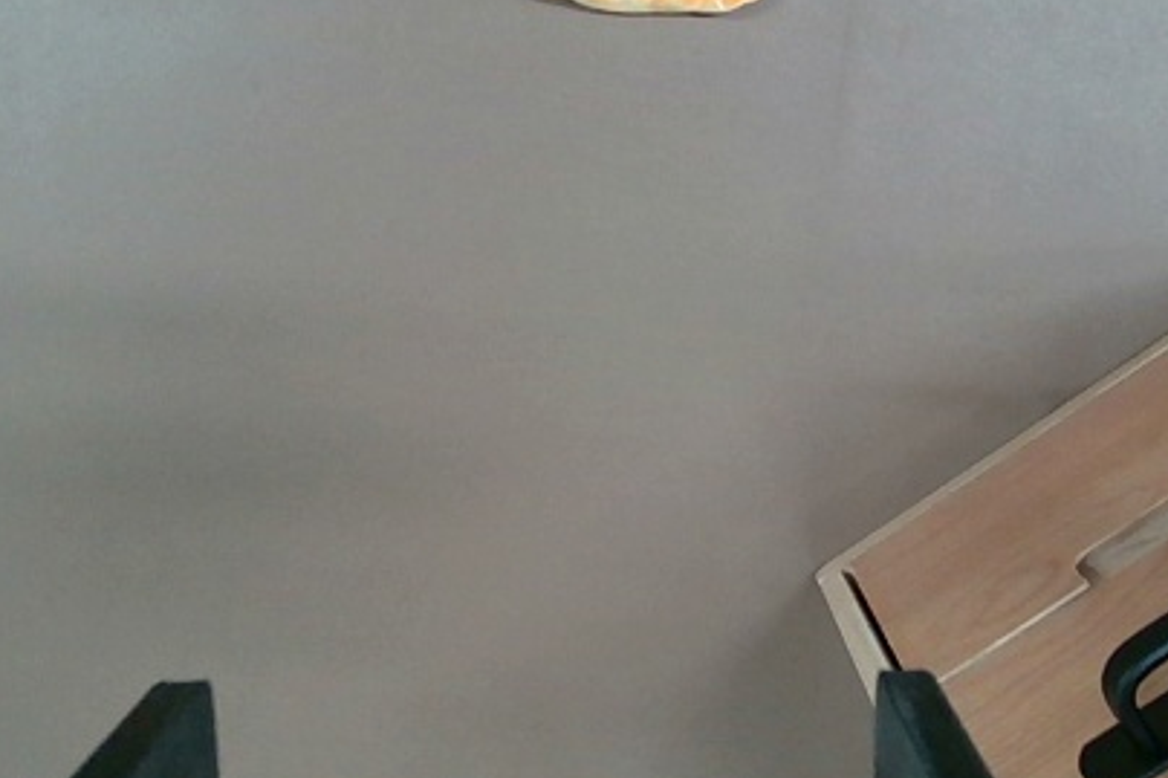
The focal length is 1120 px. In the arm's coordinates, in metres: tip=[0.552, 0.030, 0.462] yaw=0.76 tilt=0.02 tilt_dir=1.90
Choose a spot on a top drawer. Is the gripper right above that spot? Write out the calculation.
Top drawer: pixel (1019, 559)
Spot straight below the gripper: (587, 254)
Error right in the image ≈ 0.201 m
Error up in the image ≈ -0.130 m
Image right, in the arm's axes = (cos(yaw), sin(yaw)) = (cos(0.76), sin(0.76)) = (0.725, 0.689)
Image up, in the arm's axes = (-sin(yaw), cos(yaw)) = (-0.689, 0.725)
Move = error right · image right + error up · image up = 0.201 · (0.725, 0.689) + (-0.130) · (-0.689, 0.725) = (0.235, 0.044) m
Goal = tip + move = (0.552, 0.030) + (0.235, 0.044) = (0.787, 0.074) m
Distance to move = √(0.235² + 0.044²) = 0.239 m
Lined up (within 0.02 m)? 0.239 ≥ 0.02, so no
